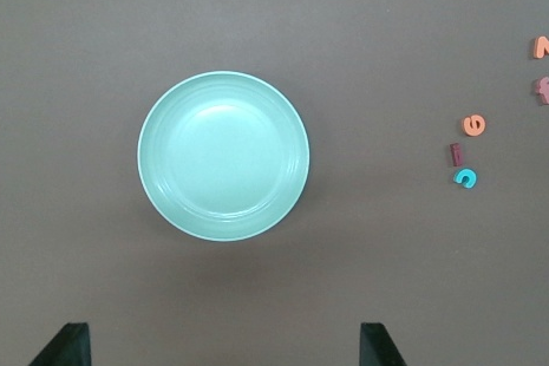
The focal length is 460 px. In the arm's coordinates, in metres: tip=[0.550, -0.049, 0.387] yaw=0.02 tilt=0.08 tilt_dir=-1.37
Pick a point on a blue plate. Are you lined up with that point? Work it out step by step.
Blue plate: at (223, 145)
Where the gripper would land: (241, 158)
Gap right in the picture ≈ -0.022 m
Gap up in the picture ≈ 0.016 m
Picture right, in the arm's axes = (cos(yaw), sin(yaw)) = (cos(0.02), sin(0.02)) = (1.000, 0.020)
Picture up, in the arm's axes = (-sin(yaw), cos(yaw)) = (-0.020, 1.000)
Move = gap right × picture right + gap up × picture up = -0.022 × (1.000, 0.020) + 0.016 × (-0.020, 1.000) = (-0.022, 0.016) m
Target = tip + move = (0.550, -0.049) + (-0.022, 0.016) = (0.528, -0.033) m
Length of the move = √((-0.022)² + 0.016²) = 0.027 m
Lined up (within 0.02 m)? 0.027 ≥ 0.02, so no
